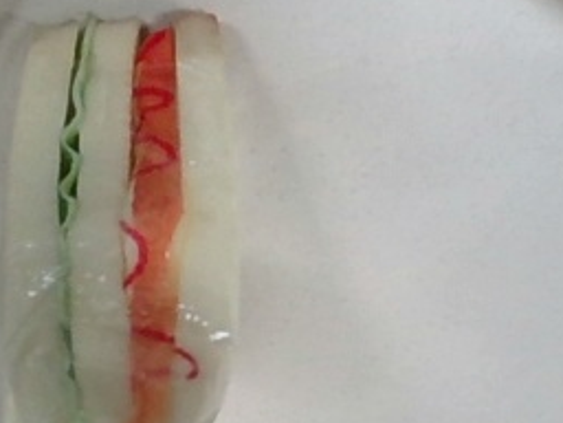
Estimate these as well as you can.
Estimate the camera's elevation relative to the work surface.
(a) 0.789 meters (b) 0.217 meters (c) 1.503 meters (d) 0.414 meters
(b)
